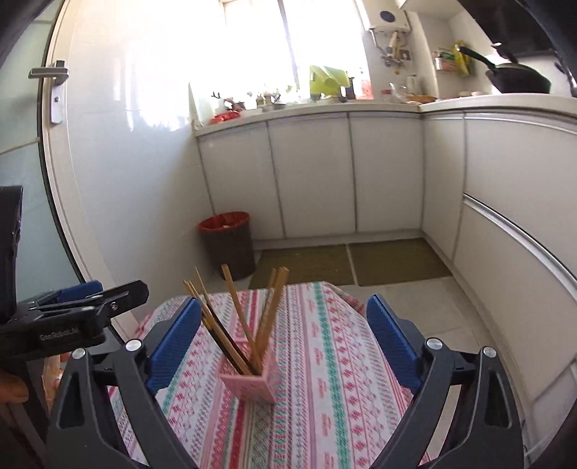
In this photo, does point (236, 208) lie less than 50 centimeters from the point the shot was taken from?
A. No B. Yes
A
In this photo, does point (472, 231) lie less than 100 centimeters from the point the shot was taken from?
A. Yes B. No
A
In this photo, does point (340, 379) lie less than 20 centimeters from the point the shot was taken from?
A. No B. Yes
A
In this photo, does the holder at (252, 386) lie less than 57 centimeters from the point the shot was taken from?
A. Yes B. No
A
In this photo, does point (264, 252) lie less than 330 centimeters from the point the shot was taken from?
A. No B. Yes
B
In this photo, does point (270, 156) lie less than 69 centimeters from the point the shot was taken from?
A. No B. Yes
A
